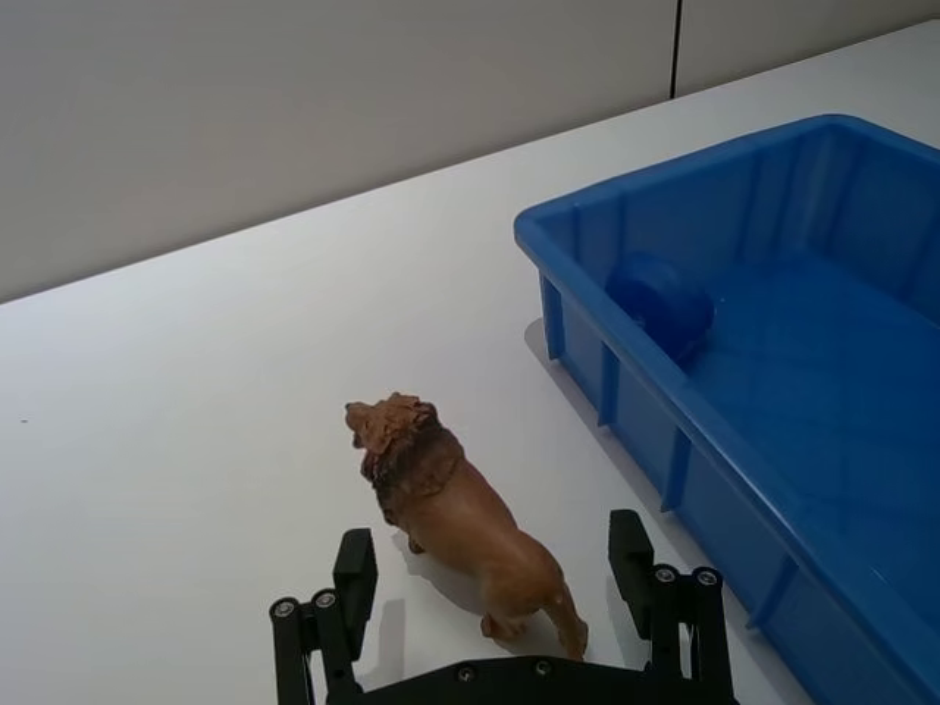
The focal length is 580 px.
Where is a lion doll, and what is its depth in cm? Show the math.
Position in the image: (457, 514)
Edge pixels: (432, 557), (502, 502)
Apparent size = √((502 − 432)² + (557 − 502)²) = 89 px
Physical size ≈ 2.5 cm
Distance from the camera = focal length × physical size ÷ apparent size = 580 × 2.5 ÷ 89 = 16.3 cm
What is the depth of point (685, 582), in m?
0.151
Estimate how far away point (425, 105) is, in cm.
41.8
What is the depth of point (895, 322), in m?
0.262
